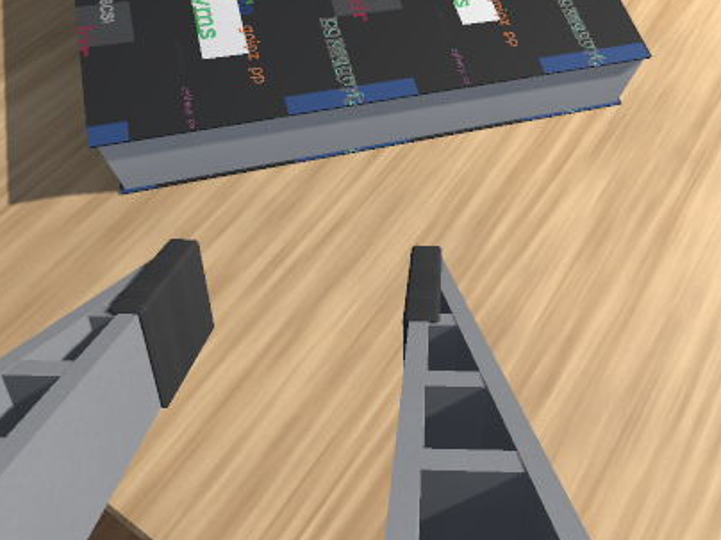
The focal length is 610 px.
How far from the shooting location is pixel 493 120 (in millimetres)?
260

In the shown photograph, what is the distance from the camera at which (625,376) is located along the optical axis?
0.22m

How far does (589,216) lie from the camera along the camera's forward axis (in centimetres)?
24.7

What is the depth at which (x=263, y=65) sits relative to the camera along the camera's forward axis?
9.11 inches

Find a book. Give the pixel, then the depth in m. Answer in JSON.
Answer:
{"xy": [331, 2], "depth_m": 0.244}
